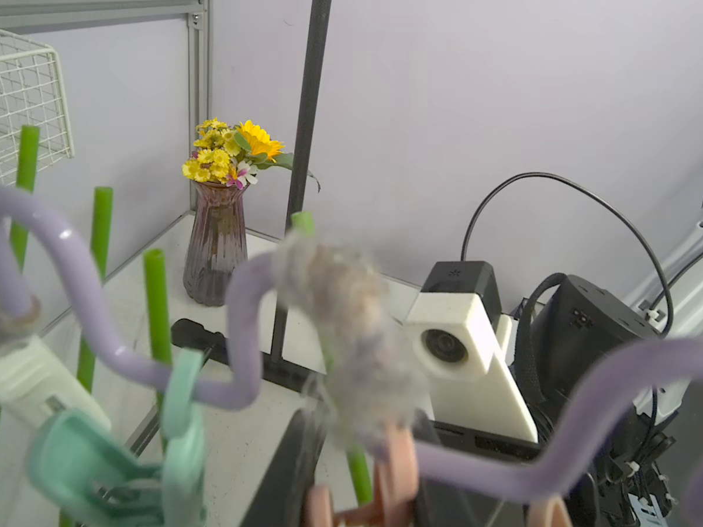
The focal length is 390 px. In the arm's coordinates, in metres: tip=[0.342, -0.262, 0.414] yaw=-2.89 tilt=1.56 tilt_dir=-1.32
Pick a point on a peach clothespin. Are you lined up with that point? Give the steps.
Peach clothespin: pixel (385, 517)
Going straight down, the gripper lands at: (362, 432)
Error right in the image ≈ 0.003 m
Error up in the image ≈ -0.022 m
Image right, in the arm's axes = (cos(yaw), sin(yaw)) = (cos(-2.89), sin(-2.89)) = (-0.969, -0.249)
Image up, in the arm's axes = (-sin(yaw), cos(yaw)) = (0.249, -0.969)
Move = error right * image right + error up * image up = 0.003 * (-0.969, -0.249) + (-0.022) * (0.249, -0.969) = (-0.008, 0.021) m
Target = tip + move = (0.342, -0.262) + (-0.008, 0.021) = (0.334, -0.241) m
Length of the move = sqrt((-0.008)^2 + 0.021^2) = 0.022 m
Lined up (within 0.02 m)? 0.022 >= 0.02, so no
